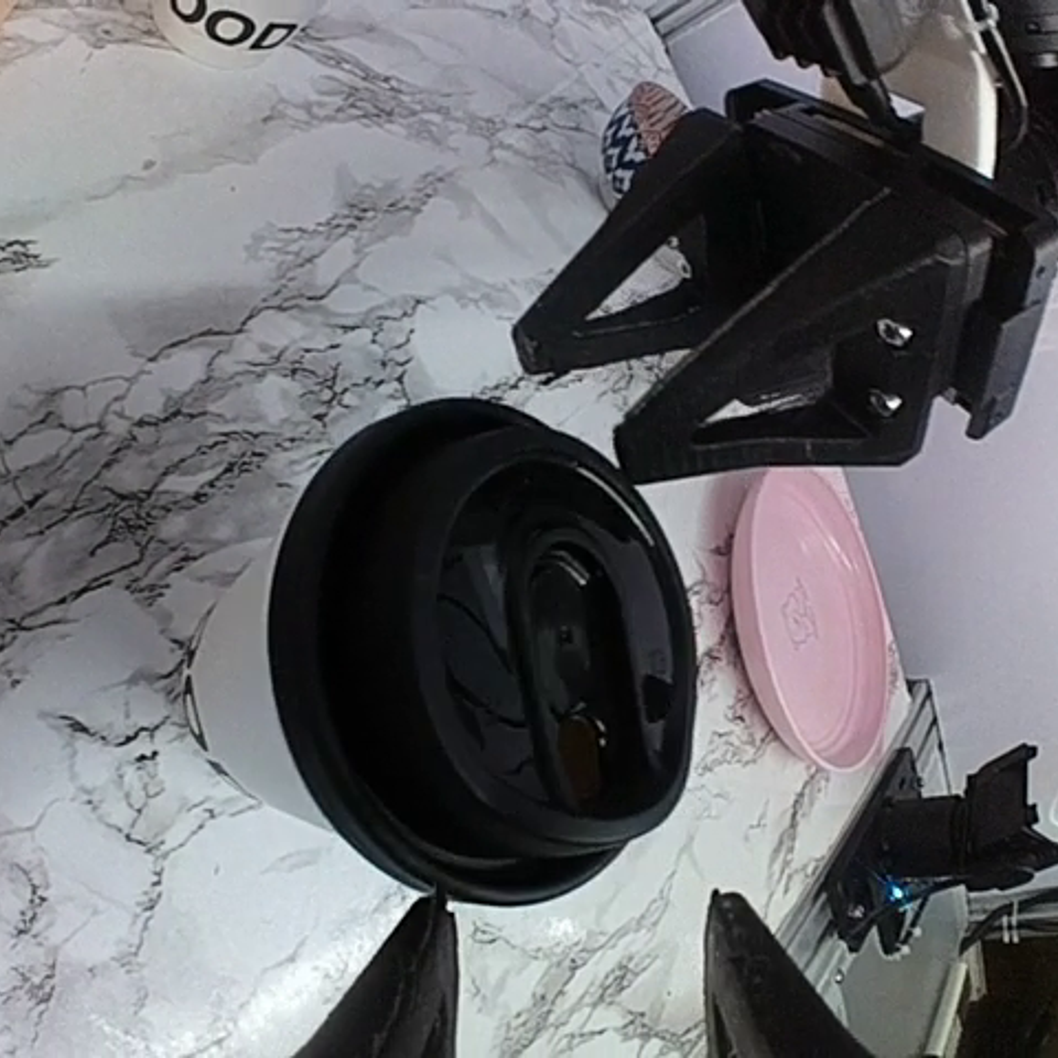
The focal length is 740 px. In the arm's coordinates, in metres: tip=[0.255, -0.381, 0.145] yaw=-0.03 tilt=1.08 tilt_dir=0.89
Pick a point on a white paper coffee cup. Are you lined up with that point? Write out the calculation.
White paper coffee cup: at (230, 34)
Where the gripper would land if it went straight down: (216, 852)
Gap right in the image ≈ -0.063 m
Gap up in the image ≈ 0.274 m
Image right, in the arm's axes = (cos(yaw), sin(yaw)) = (cos(-0.03), sin(-0.03)) = (1.000, -0.030)
Image up, in the arm's axes = (-sin(yaw), cos(yaw)) = (0.030, 1.000)
Move = gap right · image right + gap up · image up = -0.063 · (1.000, -0.030) + 0.274 · (0.030, 1.000) = (-0.055, 0.276) m
New position = tip + move = (0.255, -0.381) + (-0.055, 0.276) = (0.200, -0.105) m
Distance to move = √((-0.055)² + 0.276²) = 0.281 m
Lined up (within 0.02 m)? 0.281 ≥ 0.02, so no
